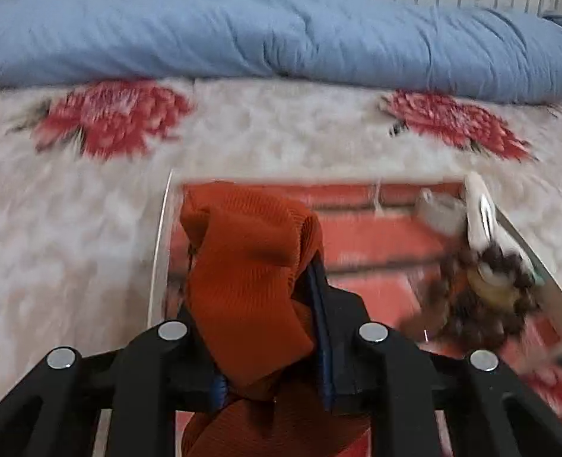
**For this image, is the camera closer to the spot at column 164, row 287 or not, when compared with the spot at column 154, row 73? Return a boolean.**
true

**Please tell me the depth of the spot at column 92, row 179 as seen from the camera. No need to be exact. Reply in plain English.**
From the viewpoint of this photo, the spot at column 92, row 179 is 0.36 m away.

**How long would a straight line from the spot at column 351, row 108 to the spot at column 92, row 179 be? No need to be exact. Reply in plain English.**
Between the spot at column 351, row 108 and the spot at column 92, row 179, the distance is 0.41 m.

